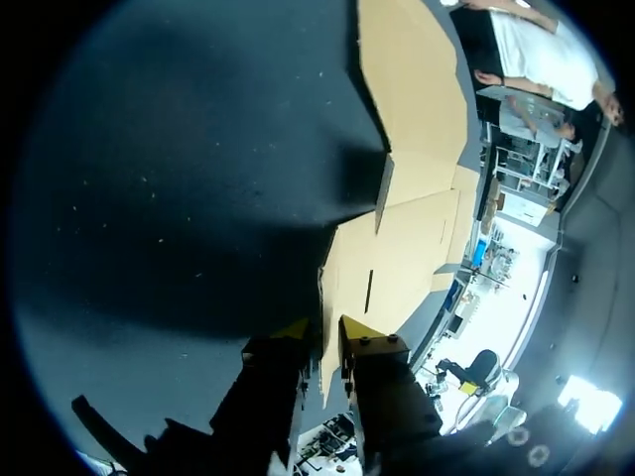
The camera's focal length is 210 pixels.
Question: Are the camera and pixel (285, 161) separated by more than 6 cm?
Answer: Yes.

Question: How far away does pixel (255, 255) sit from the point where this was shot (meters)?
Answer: It's about 0.083 m away.

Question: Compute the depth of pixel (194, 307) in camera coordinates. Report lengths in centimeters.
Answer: Its depth is about 6.9 cm.

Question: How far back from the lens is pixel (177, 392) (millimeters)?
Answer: Maybe 68 mm.

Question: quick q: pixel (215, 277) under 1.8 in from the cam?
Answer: No.

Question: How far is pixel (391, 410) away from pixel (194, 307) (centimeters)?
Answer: Around 8.1 cm.

